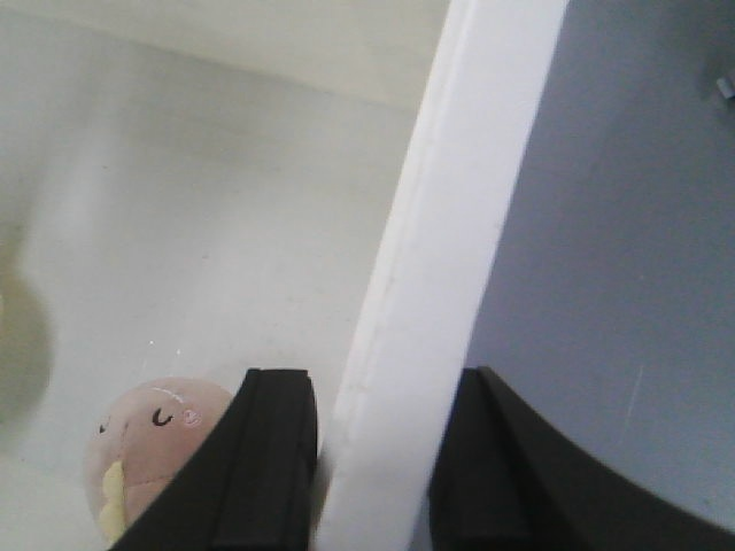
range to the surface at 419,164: 9.2 centimeters
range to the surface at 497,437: 9.1 centimeters
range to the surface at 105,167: 34.3 centimeters
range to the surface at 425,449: 8.8 centimeters
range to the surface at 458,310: 9.1 centimeters
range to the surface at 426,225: 9.1 centimeters
